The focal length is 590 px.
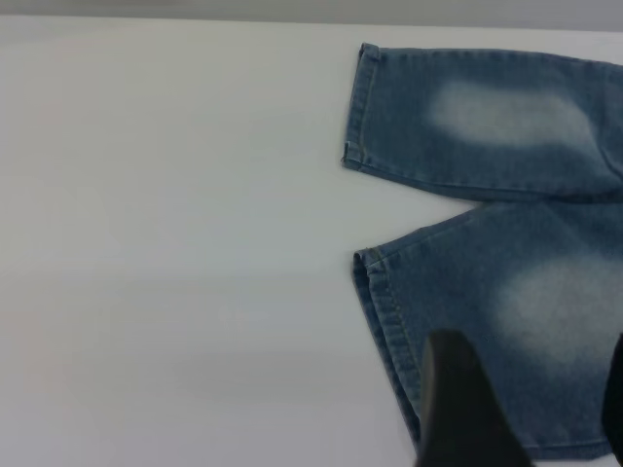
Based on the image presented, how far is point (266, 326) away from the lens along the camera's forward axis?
47.0 cm

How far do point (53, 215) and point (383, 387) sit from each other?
0.313 meters

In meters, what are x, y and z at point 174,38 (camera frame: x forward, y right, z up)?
(0.660, -0.158, 0.223)

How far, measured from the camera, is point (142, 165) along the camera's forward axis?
1.816 feet

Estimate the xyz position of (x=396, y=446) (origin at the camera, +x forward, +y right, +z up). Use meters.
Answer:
(0.423, 0.055, -0.145)

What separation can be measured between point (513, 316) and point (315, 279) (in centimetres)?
16.1

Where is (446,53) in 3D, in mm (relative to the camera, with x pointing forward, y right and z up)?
(661, 141, 207)

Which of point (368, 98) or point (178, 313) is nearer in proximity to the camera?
point (178, 313)

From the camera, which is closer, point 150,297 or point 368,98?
point 150,297

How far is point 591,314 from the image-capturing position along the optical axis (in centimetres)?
47.9

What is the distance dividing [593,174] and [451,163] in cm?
13.1

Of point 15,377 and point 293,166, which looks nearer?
point 15,377

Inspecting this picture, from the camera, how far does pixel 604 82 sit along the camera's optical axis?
0.650 metres

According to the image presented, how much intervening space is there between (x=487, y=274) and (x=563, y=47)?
0.356 metres

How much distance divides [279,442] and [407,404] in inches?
3.78

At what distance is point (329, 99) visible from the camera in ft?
2.039

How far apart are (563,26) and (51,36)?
1.958 feet

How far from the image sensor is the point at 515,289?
49.1 centimetres

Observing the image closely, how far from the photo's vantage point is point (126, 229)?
0.513 m

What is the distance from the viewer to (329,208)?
539 millimetres

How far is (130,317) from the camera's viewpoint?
1.529 ft
